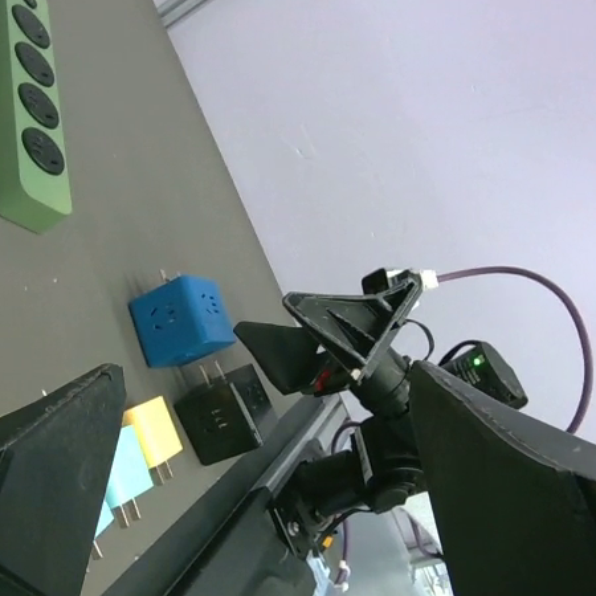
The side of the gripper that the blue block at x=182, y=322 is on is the left.
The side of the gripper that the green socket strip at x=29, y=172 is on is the left.
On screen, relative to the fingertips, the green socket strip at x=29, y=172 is higher.
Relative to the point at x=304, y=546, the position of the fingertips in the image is higher.
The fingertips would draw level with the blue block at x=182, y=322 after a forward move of 17.5 centimeters.
